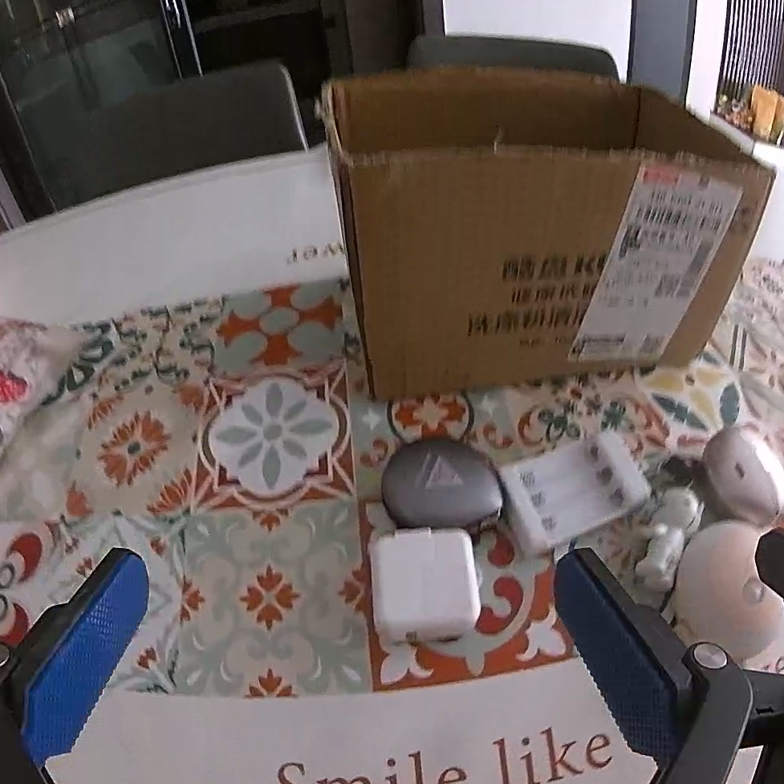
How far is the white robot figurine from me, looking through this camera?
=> It's roughly 20.1 cm from the lens.
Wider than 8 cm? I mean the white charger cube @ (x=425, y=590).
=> No
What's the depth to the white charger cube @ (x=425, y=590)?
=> The depth is 19.6 cm.
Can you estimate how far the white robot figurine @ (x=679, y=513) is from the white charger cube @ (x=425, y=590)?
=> Looks like 13.3 cm.
